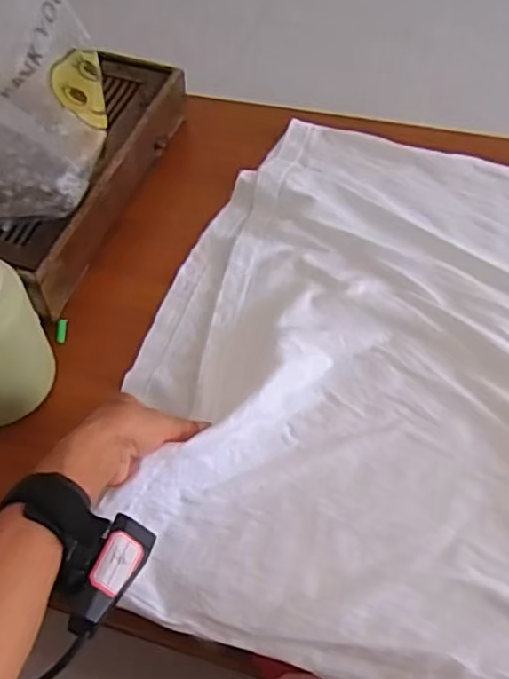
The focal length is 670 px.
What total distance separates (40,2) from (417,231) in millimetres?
413

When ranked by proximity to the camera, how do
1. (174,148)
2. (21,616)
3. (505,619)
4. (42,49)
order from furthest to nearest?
(174,148), (42,49), (505,619), (21,616)

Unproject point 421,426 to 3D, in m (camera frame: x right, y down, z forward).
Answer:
(0.134, 0.071, 0.548)

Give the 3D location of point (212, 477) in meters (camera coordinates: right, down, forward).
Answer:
(-0.033, 0.107, 0.510)

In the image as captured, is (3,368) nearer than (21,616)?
No

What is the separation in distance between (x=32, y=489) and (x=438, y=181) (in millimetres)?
518

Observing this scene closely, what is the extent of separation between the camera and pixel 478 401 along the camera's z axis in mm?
556

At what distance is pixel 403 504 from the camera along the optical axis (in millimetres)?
509

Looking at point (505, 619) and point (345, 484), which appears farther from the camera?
point (345, 484)

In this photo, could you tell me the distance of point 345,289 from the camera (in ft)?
2.037

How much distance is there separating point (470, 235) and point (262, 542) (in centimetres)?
36.2

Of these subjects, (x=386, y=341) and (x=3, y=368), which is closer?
(x=3, y=368)

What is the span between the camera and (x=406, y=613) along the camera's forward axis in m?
0.463

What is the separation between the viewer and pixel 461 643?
17.83 inches

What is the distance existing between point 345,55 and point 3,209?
3.723 ft

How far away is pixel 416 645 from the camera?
1.476ft

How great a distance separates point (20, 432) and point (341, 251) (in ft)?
1.127

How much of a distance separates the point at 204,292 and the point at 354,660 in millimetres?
338

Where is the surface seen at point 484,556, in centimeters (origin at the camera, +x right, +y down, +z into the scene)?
(16.3, 15.6, 48.3)

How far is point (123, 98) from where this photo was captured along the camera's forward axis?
700mm

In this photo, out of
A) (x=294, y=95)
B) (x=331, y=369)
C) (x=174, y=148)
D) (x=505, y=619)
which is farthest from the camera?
(x=294, y=95)

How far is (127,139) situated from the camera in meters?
0.668

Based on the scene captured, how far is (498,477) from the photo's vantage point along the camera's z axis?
0.516 meters
